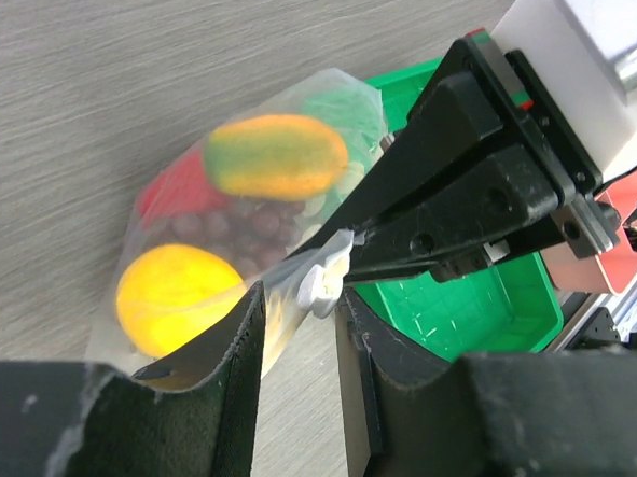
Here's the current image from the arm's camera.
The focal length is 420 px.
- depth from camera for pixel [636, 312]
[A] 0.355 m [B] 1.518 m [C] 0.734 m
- C
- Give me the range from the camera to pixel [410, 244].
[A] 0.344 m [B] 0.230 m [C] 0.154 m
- C
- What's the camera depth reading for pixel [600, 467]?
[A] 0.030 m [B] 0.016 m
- A
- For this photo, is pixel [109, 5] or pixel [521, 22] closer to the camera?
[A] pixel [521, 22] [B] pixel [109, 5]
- A
